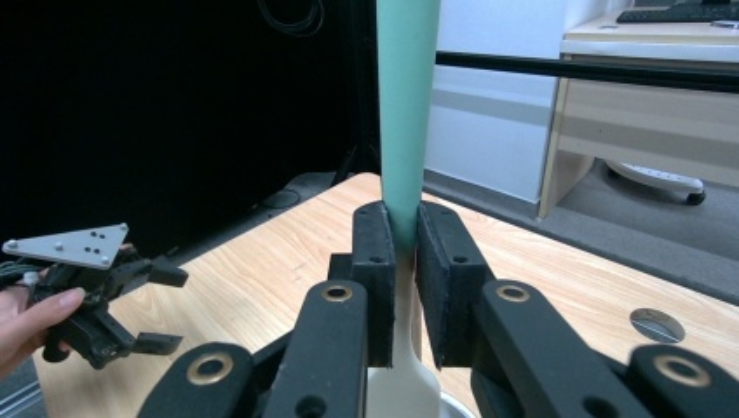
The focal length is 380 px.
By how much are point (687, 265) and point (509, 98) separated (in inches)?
34.61

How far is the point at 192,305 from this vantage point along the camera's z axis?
508mm

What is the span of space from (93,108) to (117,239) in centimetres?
93.2

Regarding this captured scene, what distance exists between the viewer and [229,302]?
20.03 inches

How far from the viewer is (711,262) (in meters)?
1.341

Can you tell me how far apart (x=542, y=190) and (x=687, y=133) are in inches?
20.23

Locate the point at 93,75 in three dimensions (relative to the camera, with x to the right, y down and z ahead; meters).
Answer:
(-0.750, -0.362, 1.022)

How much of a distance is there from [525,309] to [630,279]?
522 mm

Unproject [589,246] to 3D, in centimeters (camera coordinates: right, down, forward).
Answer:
(86.5, 14.8, 147.4)

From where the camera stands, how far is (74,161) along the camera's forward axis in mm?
1054

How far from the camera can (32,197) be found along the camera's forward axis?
1.014 m

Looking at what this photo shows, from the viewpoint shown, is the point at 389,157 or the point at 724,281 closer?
the point at 389,157

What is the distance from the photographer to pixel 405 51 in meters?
0.073

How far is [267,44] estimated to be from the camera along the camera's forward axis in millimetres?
1375

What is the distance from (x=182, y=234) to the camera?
4.528ft

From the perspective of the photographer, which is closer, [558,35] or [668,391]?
[668,391]

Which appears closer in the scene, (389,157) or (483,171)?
(389,157)

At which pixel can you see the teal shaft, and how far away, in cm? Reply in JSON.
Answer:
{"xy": [405, 105], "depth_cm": 8.0}
